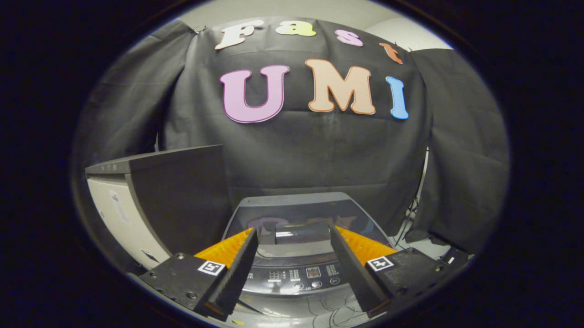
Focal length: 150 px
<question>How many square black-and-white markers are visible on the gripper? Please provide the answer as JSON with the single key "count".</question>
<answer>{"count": 2}</answer>
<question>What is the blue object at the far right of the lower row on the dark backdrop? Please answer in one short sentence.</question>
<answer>It is a blue letter "I".</answer>
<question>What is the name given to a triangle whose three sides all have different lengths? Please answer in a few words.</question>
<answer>A scalene triangle.</answer>
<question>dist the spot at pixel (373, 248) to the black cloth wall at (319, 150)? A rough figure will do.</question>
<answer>Roughly 0.43 m.</answer>
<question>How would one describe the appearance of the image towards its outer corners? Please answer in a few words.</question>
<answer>Completely dark, with a rounded fisheye vignette.</answer>
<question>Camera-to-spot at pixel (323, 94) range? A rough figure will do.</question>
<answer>Roughly 0.46 m.</answer>
